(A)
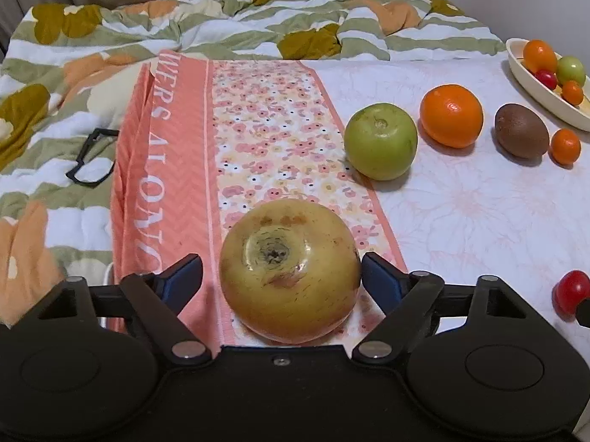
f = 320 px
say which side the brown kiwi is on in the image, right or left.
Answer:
Right
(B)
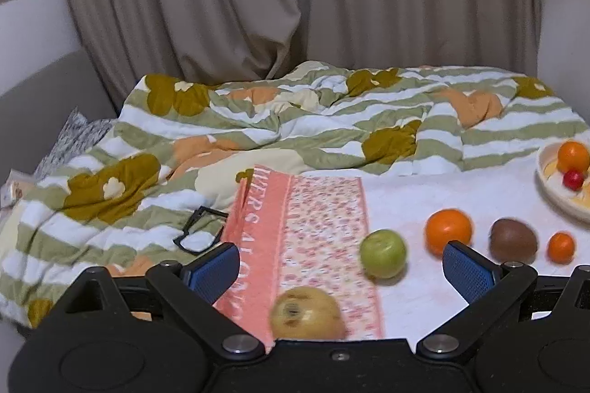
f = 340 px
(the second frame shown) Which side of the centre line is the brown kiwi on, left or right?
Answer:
Right
